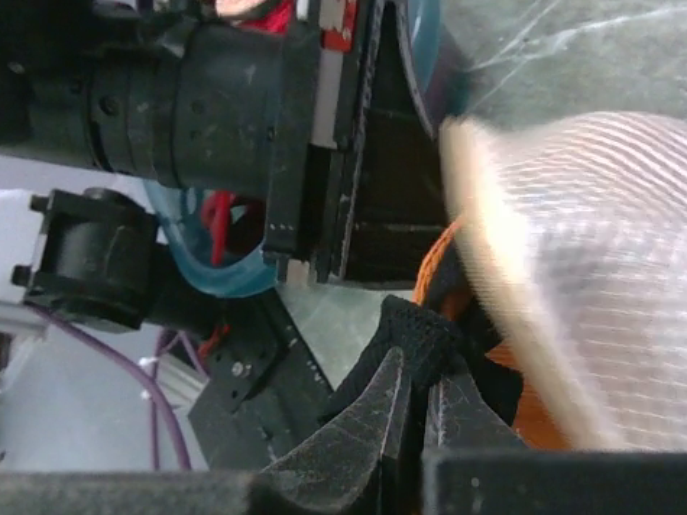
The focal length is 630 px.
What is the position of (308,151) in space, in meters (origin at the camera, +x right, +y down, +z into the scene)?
(-0.010, -0.032, 0.199)

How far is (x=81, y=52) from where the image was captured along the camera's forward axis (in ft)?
0.671

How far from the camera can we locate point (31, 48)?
7.29 inches

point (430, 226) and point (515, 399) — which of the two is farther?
point (430, 226)

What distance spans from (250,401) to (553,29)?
32.8 cm

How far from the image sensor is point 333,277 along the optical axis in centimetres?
22.5

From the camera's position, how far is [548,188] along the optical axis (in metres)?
0.141

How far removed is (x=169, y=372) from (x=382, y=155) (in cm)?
40.7

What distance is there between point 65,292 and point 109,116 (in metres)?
0.242

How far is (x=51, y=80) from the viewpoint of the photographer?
0.673 ft

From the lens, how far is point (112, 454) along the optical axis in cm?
60.6

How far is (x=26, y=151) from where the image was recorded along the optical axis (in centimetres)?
22.1

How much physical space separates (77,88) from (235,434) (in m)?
0.326

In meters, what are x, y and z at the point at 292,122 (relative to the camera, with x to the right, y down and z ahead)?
(-0.014, -0.040, 0.194)

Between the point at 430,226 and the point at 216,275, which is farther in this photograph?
the point at 216,275

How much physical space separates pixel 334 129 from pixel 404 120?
0.028 metres

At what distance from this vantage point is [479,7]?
16.61 inches

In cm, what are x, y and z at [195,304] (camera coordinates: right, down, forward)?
(-10.8, 3.6, 49.8)

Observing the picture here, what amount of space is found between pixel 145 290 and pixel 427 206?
0.947ft

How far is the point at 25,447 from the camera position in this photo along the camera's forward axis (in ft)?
2.458

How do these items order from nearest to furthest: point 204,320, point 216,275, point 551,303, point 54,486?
point 54,486
point 551,303
point 216,275
point 204,320

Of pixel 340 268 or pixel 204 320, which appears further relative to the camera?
pixel 204 320

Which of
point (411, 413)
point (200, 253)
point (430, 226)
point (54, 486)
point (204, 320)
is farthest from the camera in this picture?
point (204, 320)
